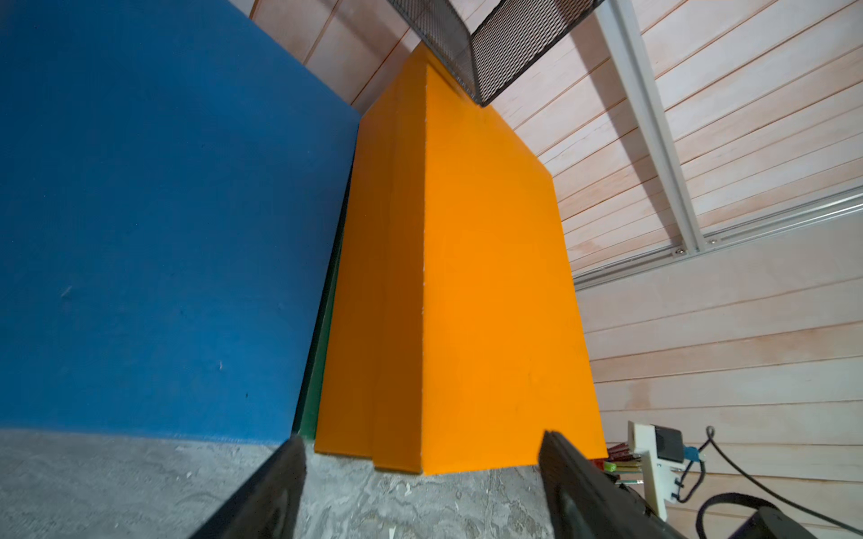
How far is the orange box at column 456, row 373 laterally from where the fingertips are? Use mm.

right 19 millimeters

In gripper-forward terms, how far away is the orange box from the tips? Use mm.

around 71 millimeters

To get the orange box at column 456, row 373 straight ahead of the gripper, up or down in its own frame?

down

